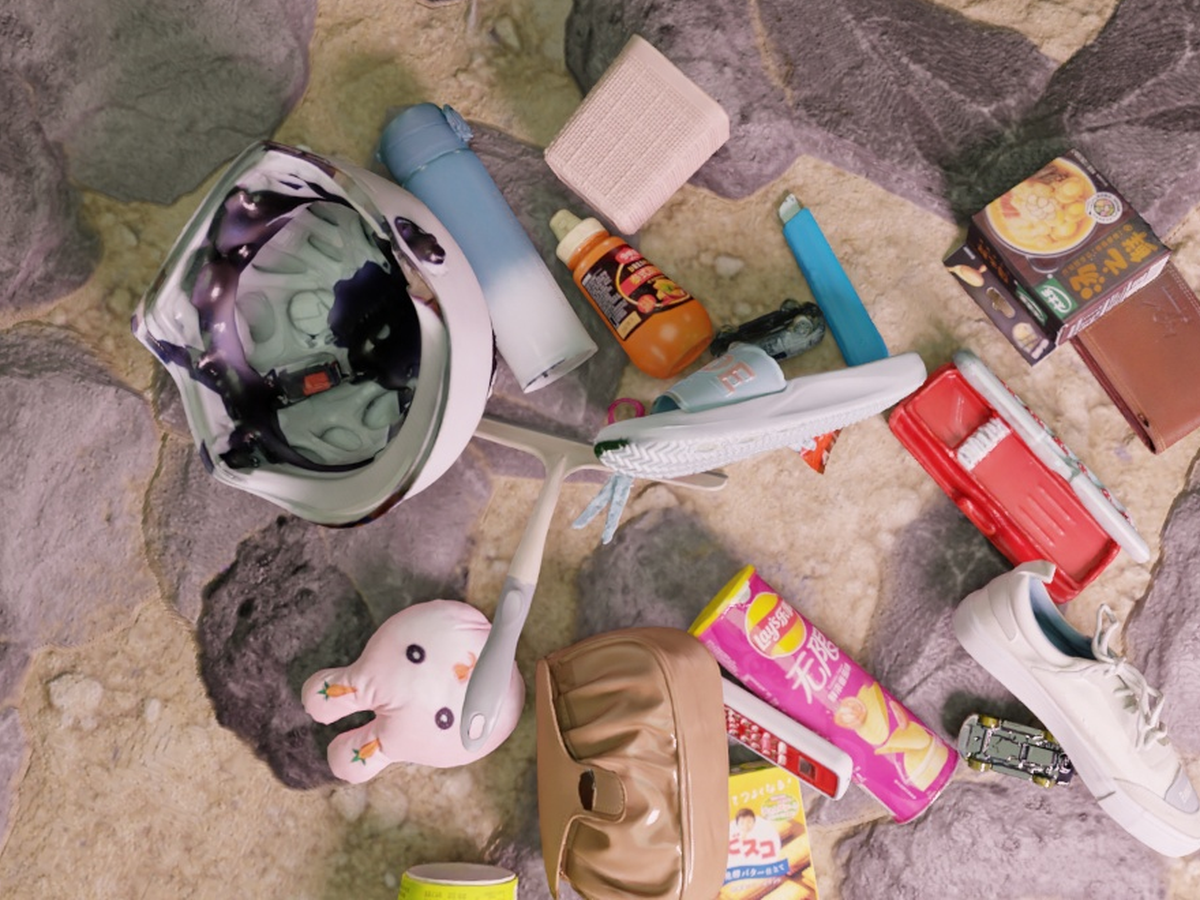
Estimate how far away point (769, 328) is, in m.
0.927
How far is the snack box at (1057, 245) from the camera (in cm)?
94.4
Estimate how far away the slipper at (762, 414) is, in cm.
88.5
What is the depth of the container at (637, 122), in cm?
92.2
